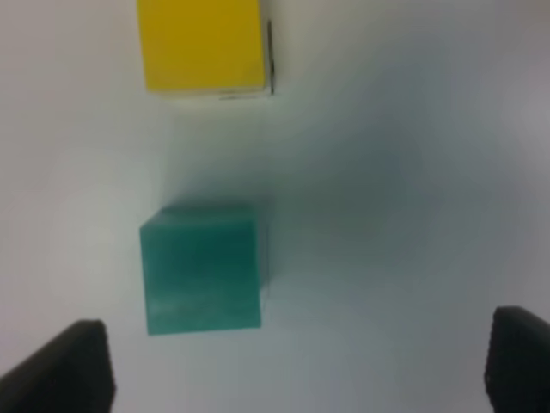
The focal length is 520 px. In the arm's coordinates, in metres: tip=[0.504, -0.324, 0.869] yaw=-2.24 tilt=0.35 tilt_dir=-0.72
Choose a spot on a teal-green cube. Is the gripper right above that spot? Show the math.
Teal-green cube: at (202, 268)
Where the gripper would land: (270, 269)
Gap right in the picture ≈ -0.026 m
Gap up in the picture ≈ 0.005 m
Picture right, in the arm's axes = (cos(yaw), sin(yaw)) = (cos(-2.24), sin(-2.24)) = (-0.620, -0.784)
Picture up, in the arm's axes = (-sin(yaw), cos(yaw)) = (0.784, -0.620)
Move = gap right × picture right + gap up × picture up = -0.026 × (-0.620, -0.784) + 0.005 × (0.784, -0.620) = (0.020, 0.017) m
Target = tip + move = (0.504, -0.324) + (0.020, 0.017) = (0.524, -0.307) m
Length of the move = √(0.020² + 0.017²) = 0.026 m
Lined up (within 0.02 m)? 0.026 ≥ 0.02, so no
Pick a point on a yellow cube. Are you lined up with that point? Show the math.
Yellow cube: at (202, 43)
Where the gripper would land: (270, 269)
Gap right in the picture ≈ -0.025 m
Gap up in the picture ≈ 0.083 m
Picture right, in the arm's axes = (cos(yaw), sin(yaw)) = (cos(-2.24), sin(-2.24)) = (-0.620, -0.784)
Picture up, in the arm's axes = (-sin(yaw), cos(yaw)) = (0.784, -0.620)
Move = gap right × picture right + gap up × picture up = -0.025 × (-0.620, -0.784) + 0.083 × (0.784, -0.620) = (0.081, -0.032) m
Target = tip + move = (0.504, -0.324) + (0.081, -0.032) = (0.585, -0.356) m
Length of the move = √(0.081² + (-0.032)²) = 0.087 m
Lined up (within 0.02 m)? 0.087 ≥ 0.02, so no
